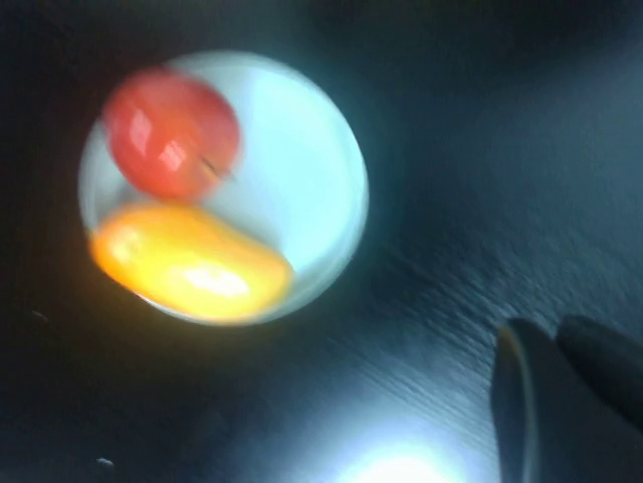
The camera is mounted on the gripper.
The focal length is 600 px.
Question: From where this photo was taken, how far away is the spot at pixel (40, 110)? Use centimetres.
Answer: 36.9

Question: Point to the bowl, then give the depth in centimetres.
Answer: (312, 171), 39.3cm

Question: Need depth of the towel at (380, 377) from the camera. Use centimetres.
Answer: towel not found

Question: Measure the straight-line distance from the spot at pixel (365, 192) to the spot at pixel (180, 307). Use centimetres.
Answer: 14.0

